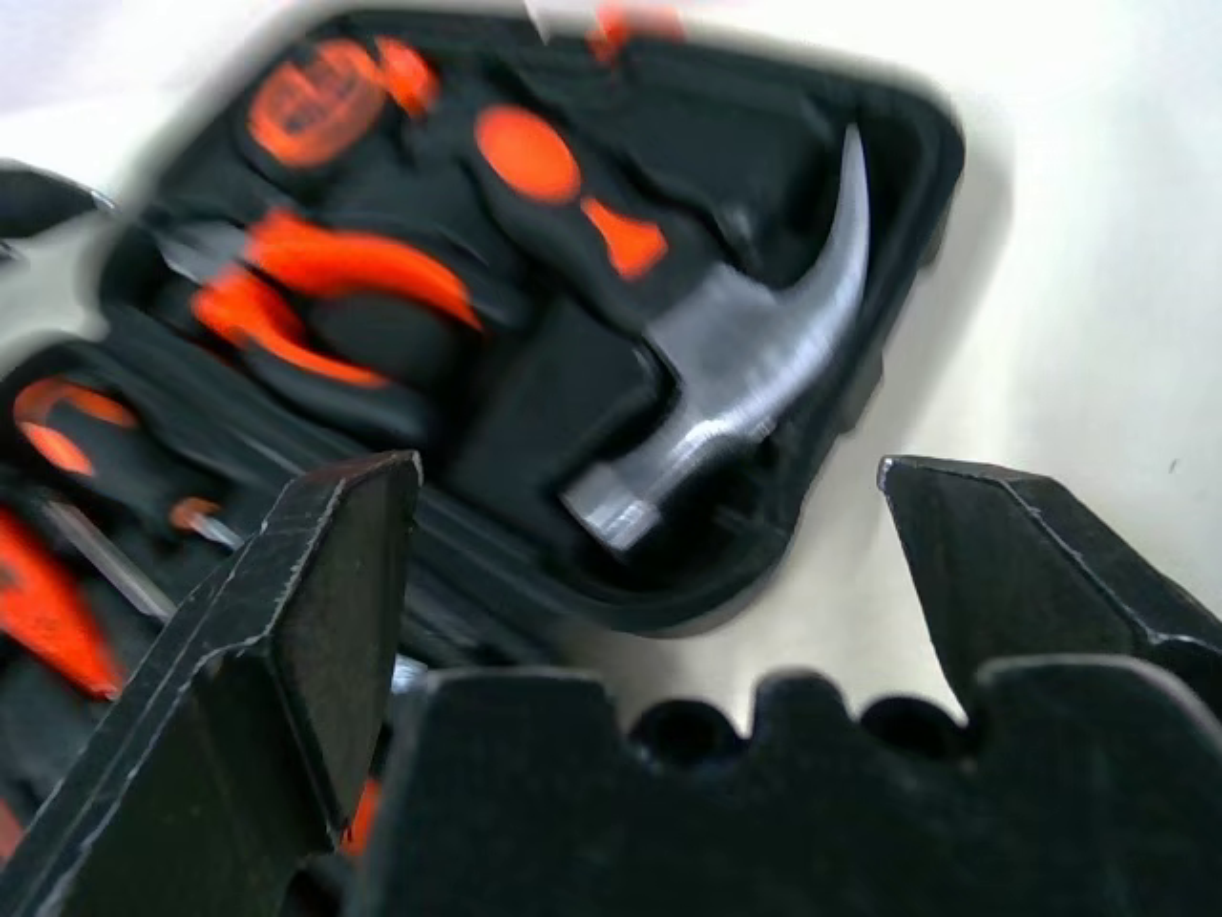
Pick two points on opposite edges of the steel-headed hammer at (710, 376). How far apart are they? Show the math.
Actual span: about 8.5 cm
Edge pixels: (572, 512), (868, 222)
Span in the image = sqrt((868 - 572)^2 + (512 - 222)^2) = 414 px
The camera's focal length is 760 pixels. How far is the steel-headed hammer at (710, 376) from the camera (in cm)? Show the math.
Depth = focal length * actual span / span in the image = 760 * 8.5 / 414 = 15.6 cm
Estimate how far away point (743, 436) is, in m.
0.145
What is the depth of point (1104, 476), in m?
0.135
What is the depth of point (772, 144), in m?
0.171
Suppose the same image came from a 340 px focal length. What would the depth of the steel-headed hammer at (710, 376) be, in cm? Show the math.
Depth = focal length * actual span / span in the image = 340 * 8.5 / 414 = 7.0 cm
